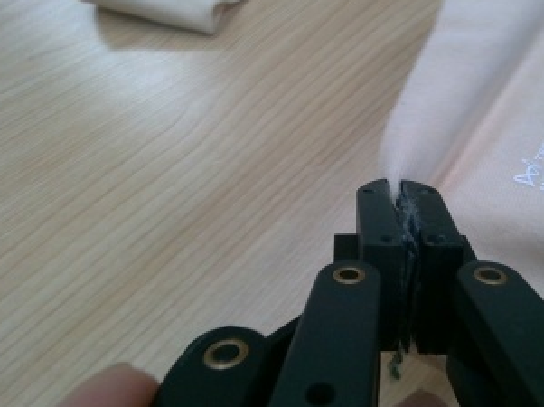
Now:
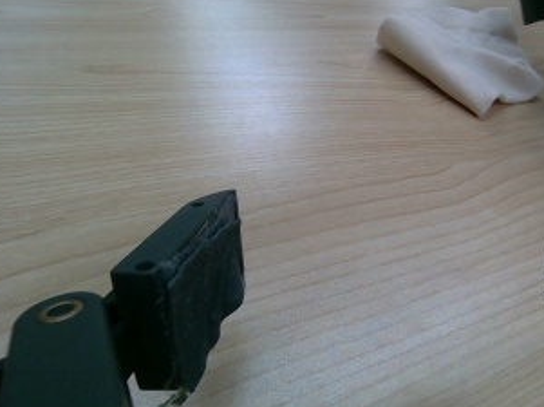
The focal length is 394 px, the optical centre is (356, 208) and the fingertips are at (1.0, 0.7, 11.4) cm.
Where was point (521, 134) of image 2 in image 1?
[262, 29]
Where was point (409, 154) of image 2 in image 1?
[142, 119]
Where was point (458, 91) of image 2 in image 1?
[175, 18]
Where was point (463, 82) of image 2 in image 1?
[174, 6]
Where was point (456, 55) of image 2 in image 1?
out of view
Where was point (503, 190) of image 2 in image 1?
[243, 107]
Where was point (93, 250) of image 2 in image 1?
out of view
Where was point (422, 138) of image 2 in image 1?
[153, 93]
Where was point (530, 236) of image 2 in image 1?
[272, 142]
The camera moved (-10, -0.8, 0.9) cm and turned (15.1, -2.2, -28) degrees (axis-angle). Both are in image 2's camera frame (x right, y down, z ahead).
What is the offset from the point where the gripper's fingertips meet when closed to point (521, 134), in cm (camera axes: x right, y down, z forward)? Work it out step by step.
Match in image 1: (262, 29)
Lens distortion: small
Corrected for the turn = (262, 29) rotated by (-15.1, 2.2, 28) degrees = (347, 123)
Parallax in x = 347 - 521 = -174 px
Pixels from centre = 347 - 356 = -9 px
Depth = (focal length × move right - pixels from centre × move ahead) / parallax = (394 × (-10) - (-9) × 0.9) / (-174) = (-3940 - (-8.1)) / (-174) = -3931.9 / (-174) = 22.6 cm
Right of the camera = (x - centre x) × depth / focal length = (521 - 356) × 22.6 / 394 = 9.5 cm
Down from the camera = (y - centre y) × depth / focal length = (134 - 208) × 22.6 / 394 = -4.2 cm
From the fingertips = (right, down, depth) - fingertips = (9.5, -4.2, 22.6) - (1.0, 0.7, 11.4) = (8.5, -4.9, 11.2) cm
Would closing now pinch that exact spot? no
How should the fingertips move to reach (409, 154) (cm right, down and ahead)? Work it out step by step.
Match in image 1: (142, 119)
Lens distortion: small
Corrected for the turn = (142, 119) rotated by (-15.1, 2.2, 28) degrees = (209, 141)
Parallax in x = 209 - 409 = -200 px
Pixels from centre = 209 - 356 = -147 px
Depth = (focal length × move right - pixels from centre × move ahead) / parallax = (394 × (-10) - (-147) × 0.9) / (-200) = (-3940 - (-132.3)) / (-200) = -3807.7 / (-200) = 19.0 cm
Right of the camera = (x - centre x) × depth / focal length = (409 - 356) × 19.0 / 394 = 2.6 cm
Down from the camera = (y - centre y) × depth / focal length = (154 - 208) × 19.0 / 394 = -2.6 cm
From the fingertips = (right, down, depth) - fingertips = (2.6, -2.6, 19.0) - (1.0, 0.7, 11.4) = (1.6, -3.3, 7.6) cm
Would closing now pinch that exact spot? no
